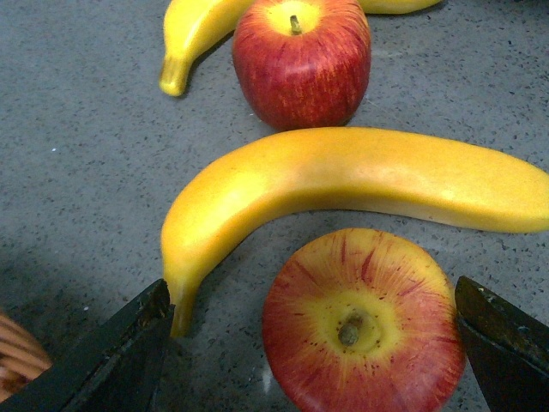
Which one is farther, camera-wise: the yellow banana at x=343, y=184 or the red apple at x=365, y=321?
The yellow banana
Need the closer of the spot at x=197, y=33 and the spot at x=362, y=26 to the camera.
The spot at x=362, y=26
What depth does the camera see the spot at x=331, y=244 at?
11.5 cm
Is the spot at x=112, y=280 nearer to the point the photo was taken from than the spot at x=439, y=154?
No
